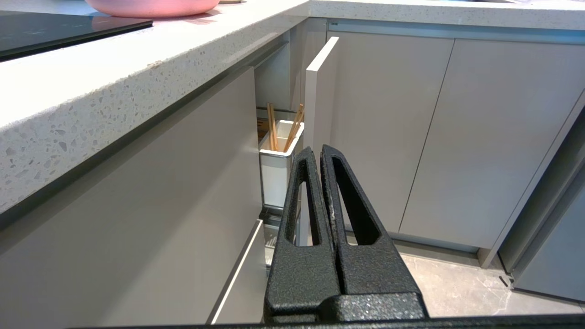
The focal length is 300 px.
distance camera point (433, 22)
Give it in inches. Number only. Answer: 26.5
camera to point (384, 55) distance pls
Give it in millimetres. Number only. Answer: 751
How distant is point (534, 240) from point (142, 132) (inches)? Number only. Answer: 42.9
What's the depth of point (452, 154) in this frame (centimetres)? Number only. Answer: 84.3
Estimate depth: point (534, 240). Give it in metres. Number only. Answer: 0.878
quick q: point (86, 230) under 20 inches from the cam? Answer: Yes.
